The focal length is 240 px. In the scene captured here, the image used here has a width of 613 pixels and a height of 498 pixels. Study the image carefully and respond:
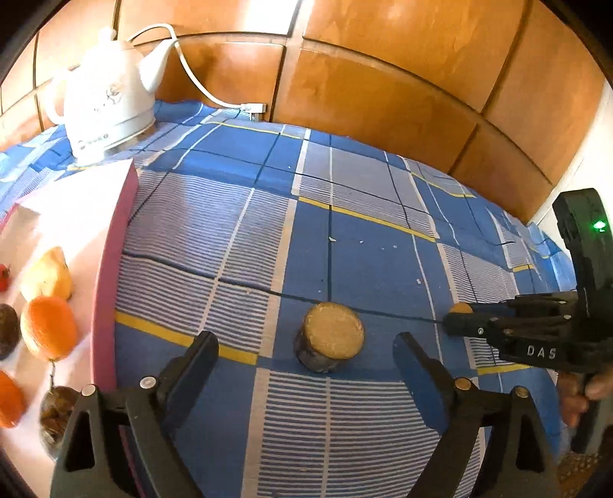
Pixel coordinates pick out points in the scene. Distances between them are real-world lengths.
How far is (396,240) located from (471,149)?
1.190 feet

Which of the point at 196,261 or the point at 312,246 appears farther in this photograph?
the point at 312,246

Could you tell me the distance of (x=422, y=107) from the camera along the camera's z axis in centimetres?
31.3

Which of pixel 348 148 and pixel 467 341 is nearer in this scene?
pixel 467 341

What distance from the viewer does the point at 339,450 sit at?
98 mm

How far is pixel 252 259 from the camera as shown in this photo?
0.165 meters

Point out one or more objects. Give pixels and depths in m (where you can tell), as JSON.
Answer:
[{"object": "small fruit", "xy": [461, 307], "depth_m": 0.167}, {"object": "yellow fruit", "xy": [48, 274]}, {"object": "pink-rimmed tray", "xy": [115, 268], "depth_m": 0.120}, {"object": "white kettle", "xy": [107, 104]}]

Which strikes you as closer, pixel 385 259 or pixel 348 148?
pixel 385 259

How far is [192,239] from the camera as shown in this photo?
0.526 feet

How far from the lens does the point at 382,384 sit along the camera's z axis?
0.130 metres

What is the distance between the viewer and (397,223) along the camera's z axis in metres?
0.239

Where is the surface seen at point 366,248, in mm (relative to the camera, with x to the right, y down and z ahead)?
(54, -17, 203)

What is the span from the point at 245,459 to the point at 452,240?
0.301 m

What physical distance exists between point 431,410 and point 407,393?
0.079 meters

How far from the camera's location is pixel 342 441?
10.2cm

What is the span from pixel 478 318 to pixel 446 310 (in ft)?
0.153

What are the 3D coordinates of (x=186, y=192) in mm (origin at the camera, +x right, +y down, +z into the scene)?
(-108, -68, 188)

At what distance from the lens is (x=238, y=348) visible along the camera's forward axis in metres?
0.124
